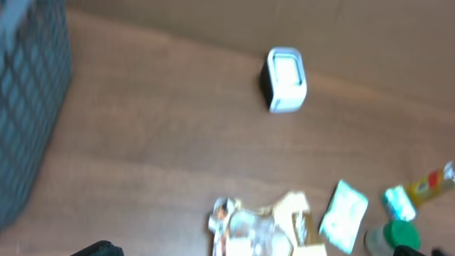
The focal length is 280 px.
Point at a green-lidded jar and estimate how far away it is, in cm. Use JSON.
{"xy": [395, 234], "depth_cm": 53.2}
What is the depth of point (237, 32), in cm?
72.0
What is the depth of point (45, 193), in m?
0.457
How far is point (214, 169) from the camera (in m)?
0.572
